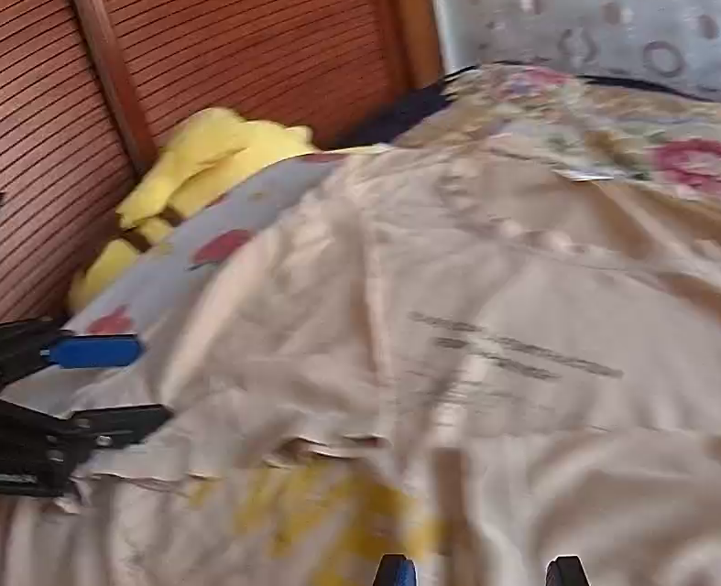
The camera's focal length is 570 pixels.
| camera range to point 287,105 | 45.4 in |
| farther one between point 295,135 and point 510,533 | point 295,135 |
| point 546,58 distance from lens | 78.5 in |
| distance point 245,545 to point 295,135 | 27.3 in |
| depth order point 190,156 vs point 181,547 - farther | point 190,156 |
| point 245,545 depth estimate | 7.8 in |
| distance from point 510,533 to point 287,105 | 43.8 in |
